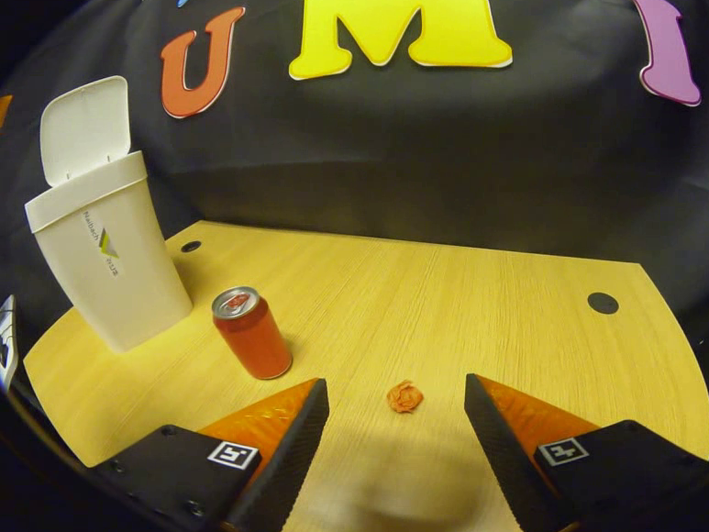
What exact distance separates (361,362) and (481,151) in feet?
1.25

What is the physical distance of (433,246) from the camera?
0.56m

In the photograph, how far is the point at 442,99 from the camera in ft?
1.14

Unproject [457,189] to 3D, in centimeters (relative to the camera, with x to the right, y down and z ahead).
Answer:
(16.9, -14.5, 45.2)

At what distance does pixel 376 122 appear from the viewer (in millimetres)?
414

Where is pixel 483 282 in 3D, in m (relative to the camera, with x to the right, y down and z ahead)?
(0.209, 0.033, 0.443)

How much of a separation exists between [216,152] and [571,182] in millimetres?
710

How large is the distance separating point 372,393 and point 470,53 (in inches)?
20.33

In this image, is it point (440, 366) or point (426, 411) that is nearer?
point (426, 411)

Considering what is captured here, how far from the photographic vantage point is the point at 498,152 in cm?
37.6

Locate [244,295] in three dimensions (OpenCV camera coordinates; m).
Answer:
(-0.111, 0.034, 0.278)

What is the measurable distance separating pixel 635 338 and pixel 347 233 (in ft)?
1.91

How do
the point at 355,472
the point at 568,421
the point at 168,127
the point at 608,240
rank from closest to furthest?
the point at 568,421 < the point at 355,472 < the point at 608,240 < the point at 168,127

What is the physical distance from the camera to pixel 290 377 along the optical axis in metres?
0.33

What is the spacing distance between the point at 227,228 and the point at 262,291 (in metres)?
0.35

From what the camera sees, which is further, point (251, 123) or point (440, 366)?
point (251, 123)

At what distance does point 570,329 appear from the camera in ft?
1.04

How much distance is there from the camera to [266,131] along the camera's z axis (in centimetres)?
49.7

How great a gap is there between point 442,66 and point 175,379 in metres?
0.62

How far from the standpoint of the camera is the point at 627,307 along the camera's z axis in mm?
314

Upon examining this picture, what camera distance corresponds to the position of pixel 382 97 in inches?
14.97

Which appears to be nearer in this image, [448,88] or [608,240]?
[448,88]

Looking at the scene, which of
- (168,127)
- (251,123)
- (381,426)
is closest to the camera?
(381,426)
